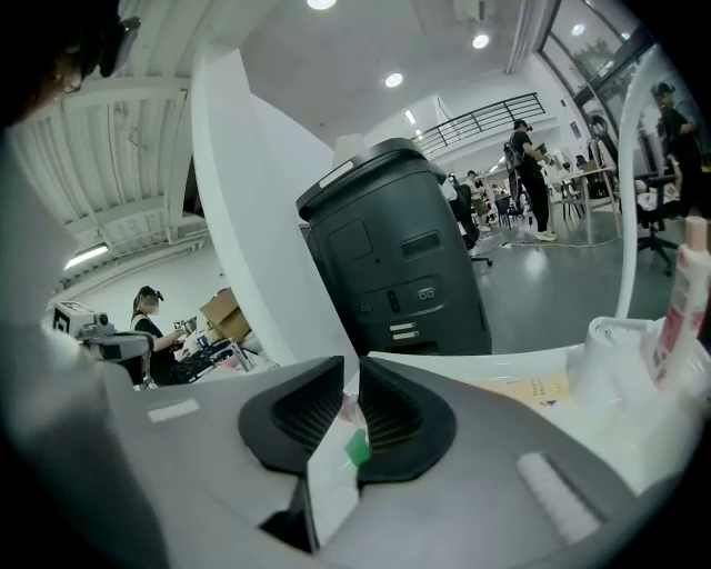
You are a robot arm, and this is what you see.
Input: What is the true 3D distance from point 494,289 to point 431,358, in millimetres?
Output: 1637 millimetres
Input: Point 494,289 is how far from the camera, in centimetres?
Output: 139.6 centimetres
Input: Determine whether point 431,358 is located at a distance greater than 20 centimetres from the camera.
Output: yes
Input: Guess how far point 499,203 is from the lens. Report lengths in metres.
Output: 3.188 metres
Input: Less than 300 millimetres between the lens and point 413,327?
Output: no
